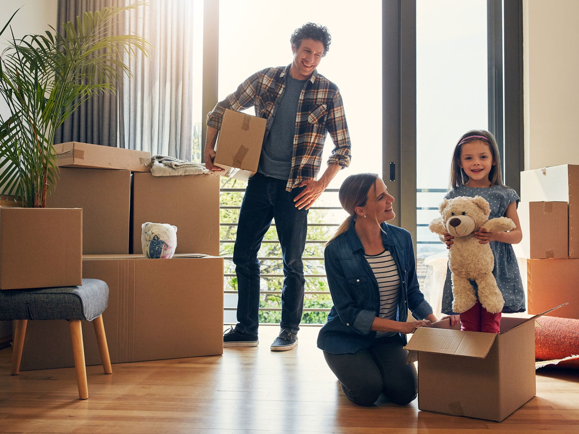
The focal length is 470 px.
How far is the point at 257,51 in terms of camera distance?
2.86 m

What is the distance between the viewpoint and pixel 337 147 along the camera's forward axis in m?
2.31

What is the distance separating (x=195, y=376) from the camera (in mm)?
1831

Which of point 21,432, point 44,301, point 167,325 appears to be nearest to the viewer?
point 21,432

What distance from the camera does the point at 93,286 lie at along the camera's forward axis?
1.75 m

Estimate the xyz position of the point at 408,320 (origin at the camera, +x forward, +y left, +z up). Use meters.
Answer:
(2.37, -0.59, -0.52)

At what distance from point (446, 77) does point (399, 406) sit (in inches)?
78.8

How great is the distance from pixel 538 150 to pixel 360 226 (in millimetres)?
1523

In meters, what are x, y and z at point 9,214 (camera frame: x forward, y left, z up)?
(1.57, 0.93, 0.01)

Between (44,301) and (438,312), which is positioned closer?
(44,301)

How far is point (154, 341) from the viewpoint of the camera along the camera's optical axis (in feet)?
6.77

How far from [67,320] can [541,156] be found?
252 centimetres

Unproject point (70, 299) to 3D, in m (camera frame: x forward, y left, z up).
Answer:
(1.57, 0.73, -0.27)

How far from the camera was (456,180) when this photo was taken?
77.2 inches

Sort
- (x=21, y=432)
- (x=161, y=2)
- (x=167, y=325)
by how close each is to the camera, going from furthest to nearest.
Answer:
1. (x=161, y=2)
2. (x=167, y=325)
3. (x=21, y=432)

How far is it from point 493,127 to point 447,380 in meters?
1.87

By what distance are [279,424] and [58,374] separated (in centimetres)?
100

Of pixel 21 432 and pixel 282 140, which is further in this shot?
pixel 282 140

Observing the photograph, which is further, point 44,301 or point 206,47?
point 206,47

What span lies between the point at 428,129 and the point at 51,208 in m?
2.07

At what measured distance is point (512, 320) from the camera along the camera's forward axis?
1621 mm

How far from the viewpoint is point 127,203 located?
2.34 metres

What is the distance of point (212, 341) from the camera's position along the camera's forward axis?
2146mm
